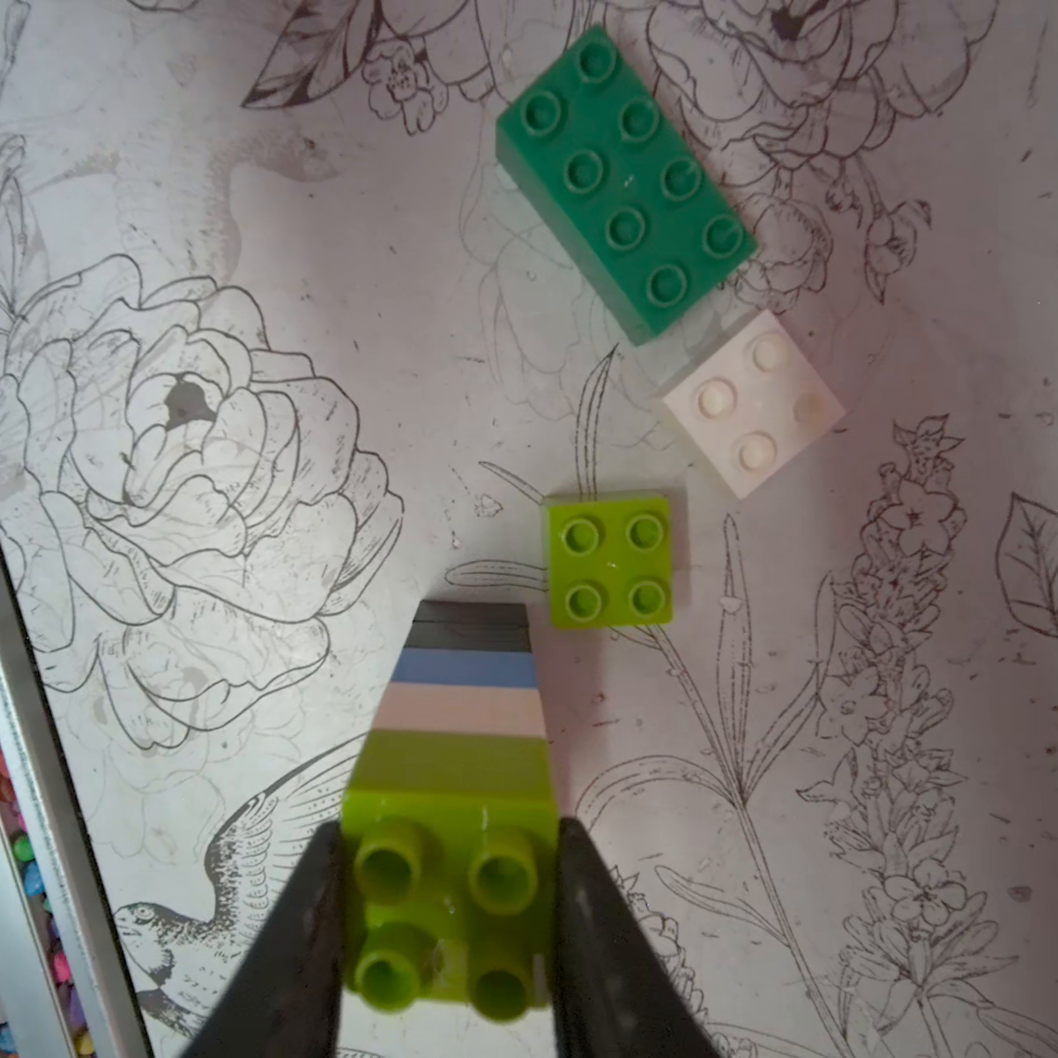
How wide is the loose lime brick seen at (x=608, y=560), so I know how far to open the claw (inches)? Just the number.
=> 1.3
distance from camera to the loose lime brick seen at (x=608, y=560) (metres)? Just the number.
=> 0.156
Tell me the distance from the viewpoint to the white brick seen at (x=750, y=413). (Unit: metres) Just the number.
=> 0.149
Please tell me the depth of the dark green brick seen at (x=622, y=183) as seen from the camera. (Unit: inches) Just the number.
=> 5.7
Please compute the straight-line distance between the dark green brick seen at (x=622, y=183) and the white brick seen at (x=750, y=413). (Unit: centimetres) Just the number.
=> 6.1
